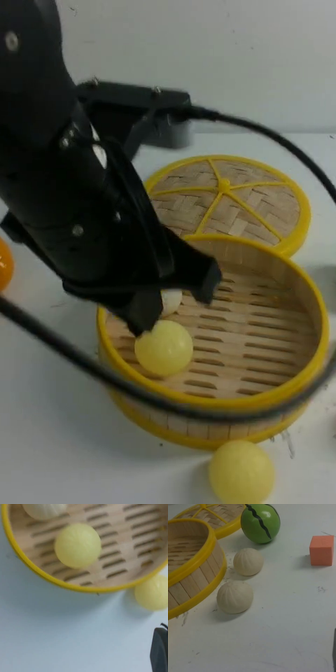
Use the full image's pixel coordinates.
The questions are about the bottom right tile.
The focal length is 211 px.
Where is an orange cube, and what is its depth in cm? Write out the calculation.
Position in the image: (321, 550)
Endpoints: (321, 535), (321, 565)
Apparent size = 565 - 535 = 30 px
Physical size ≈ 4.7 cm
Distance from the camera = focal length * physical size / apparent size = 211 * 4.7 / 30 = 33.1 cm
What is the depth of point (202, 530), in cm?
41.8
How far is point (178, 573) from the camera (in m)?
0.29
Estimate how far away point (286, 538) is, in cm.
42.6
